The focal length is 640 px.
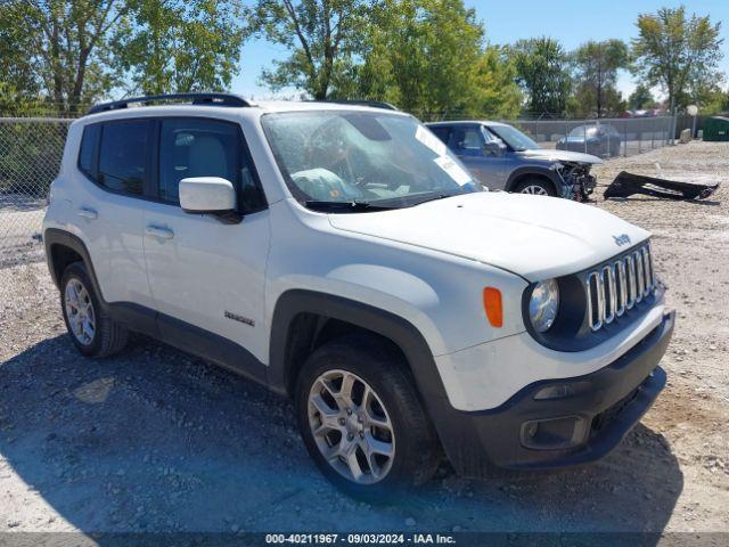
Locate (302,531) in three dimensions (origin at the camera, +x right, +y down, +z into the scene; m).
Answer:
(-0.28, 1.17, 2.92)

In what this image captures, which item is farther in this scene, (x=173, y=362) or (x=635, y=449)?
(x=173, y=362)

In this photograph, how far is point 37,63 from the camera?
627 inches

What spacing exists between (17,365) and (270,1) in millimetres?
16328

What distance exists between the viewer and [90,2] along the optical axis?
15.3m

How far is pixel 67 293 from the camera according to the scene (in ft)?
16.7

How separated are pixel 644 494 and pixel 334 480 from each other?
4.95ft

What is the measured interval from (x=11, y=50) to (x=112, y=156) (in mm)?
13579

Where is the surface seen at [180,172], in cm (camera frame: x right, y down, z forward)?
(-112, -62, 392)

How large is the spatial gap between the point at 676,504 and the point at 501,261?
1.54m

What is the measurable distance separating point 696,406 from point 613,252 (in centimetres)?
165

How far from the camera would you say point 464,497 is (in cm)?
314

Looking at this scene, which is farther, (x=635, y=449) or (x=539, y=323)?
(x=635, y=449)

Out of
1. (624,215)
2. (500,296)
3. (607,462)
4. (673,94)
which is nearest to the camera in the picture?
(500,296)

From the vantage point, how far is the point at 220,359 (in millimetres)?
3684

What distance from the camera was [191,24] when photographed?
1562 centimetres

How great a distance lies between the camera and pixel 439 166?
400 cm

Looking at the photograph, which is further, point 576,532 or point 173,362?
point 173,362

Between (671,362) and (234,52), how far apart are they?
15032 mm

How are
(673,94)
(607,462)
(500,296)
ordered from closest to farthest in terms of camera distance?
(500,296) < (607,462) < (673,94)

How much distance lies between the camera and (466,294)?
2562 mm

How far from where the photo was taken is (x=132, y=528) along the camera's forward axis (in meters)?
3.00

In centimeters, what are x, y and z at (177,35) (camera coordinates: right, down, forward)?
(-459, -582, 1574)
